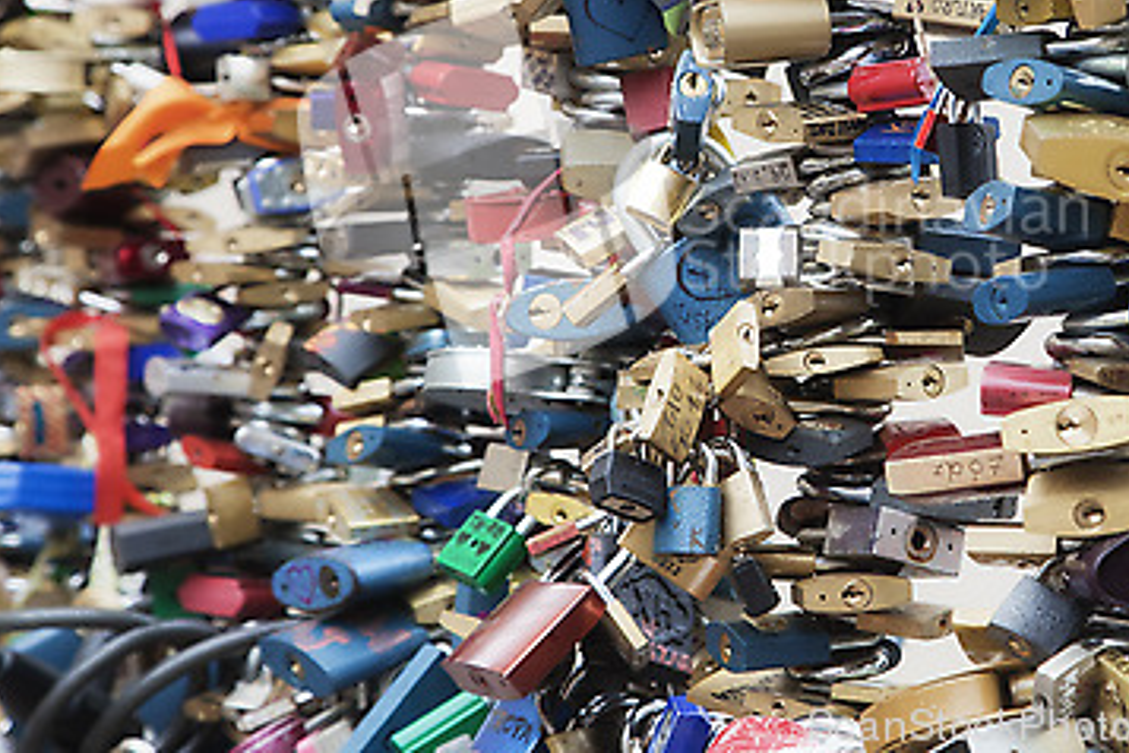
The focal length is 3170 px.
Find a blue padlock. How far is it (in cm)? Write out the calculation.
Pixel: (343, 650)
Edges: (267, 665), (425, 634)
Apparent size = √((425 - 267)² + (665 - 634)²) = 161 px
Actual size ≈ 5.2 cm
Depth = focal length · actual size / apparent size = 3170 · 5.2 / 161 = 102.4 cm
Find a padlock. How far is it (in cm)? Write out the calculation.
Pixel: (523, 640)
Edges: (460, 684), (592, 590)
Apparent size = √((592 - 460)² + (684 - 590)²) = 162 px
Actual size ≈ 4.7 cm
Depth = focal length · actual size / apparent size = 3170 · 4.7 / 162 = 92.0 cm
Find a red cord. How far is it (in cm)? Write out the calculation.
Pixel: (507, 289)
Edges: (491, 419), (551, 172)
Apparent size = √((551 - 491)² + (419 - 172)²) = 254 px
Actual size ≈ 7.8 cm
Depth = focal length · actual size / apparent size = 3170 · 7.8 / 254 = 97.3 cm
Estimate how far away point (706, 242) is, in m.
0.932
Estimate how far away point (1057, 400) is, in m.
0.844
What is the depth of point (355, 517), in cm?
103.0
